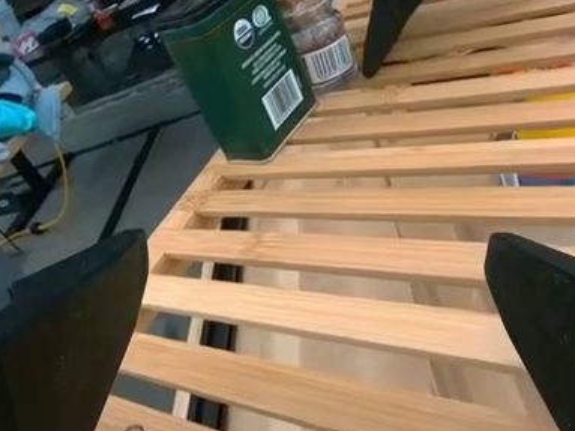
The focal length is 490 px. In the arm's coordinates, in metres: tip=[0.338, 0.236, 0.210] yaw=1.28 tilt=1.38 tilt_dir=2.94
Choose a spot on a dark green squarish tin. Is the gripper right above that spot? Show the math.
Dark green squarish tin: pixel (222, 32)
Going straight down, the gripper lands at: (370, 377)
Error right in the image ≈ -0.021 m
Error up in the image ≈ 0.137 m
Image right, in the arm's axes = (cos(yaw), sin(yaw)) = (cos(1.28), sin(1.28)) = (0.287, 0.958)
Image up, in the arm's axes = (-sin(yaw), cos(yaw)) = (-0.958, 0.287)
Move = error right · image right + error up · image up = -0.021 · (0.287, 0.958) + 0.137 · (-0.958, 0.287) = (-0.137, 0.019) m
New position = tip + move = (0.338, 0.236) + (-0.137, 0.019) = (0.201, 0.255) m
Distance to move = √((-0.137)² + 0.019²) = 0.138 m
Lined up (within 0.02 m)? 0.138 ≥ 0.02, so no
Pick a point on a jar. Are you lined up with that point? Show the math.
Jar: pixel (313, 18)
Going straight down, the gripper lands at: (370, 377)
Error right in the image ≈ 0.017 m (measured in the arm's xy plane; from this camera angle, the point appears left of the landing spot)
Error up in the image ≈ 0.187 m
Image right, in the arm's axes = (cos(yaw), sin(yaw)) = (cos(1.28), sin(1.28)) = (0.287, 0.958)
Image up, in the arm's axes = (-sin(yaw), cos(yaw)) = (-0.958, 0.287)
Move = error right · image right + error up · image up = 0.017 · (0.287, 0.958) + 0.187 · (-0.958, 0.287) = (-0.174, 0.070) m
New position = tip + move = (0.338, 0.236) + (-0.174, 0.070) = (0.164, 0.306) m
Distance to move = √((-0.174)² + 0.070²) = 0.188 m
Lined up (within 0.02 m)? 0.188 ≥ 0.02, so no
